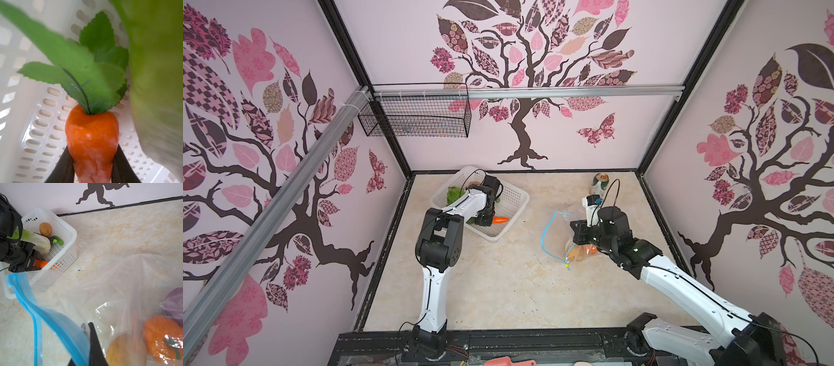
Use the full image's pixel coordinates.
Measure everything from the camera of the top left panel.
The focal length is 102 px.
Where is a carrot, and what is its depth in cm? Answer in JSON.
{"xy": [92, 139], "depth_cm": 6.0}
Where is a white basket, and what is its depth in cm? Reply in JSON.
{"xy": [41, 127], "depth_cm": 9.5}
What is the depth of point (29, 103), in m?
0.082
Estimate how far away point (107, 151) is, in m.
0.064
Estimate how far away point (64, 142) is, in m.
0.106
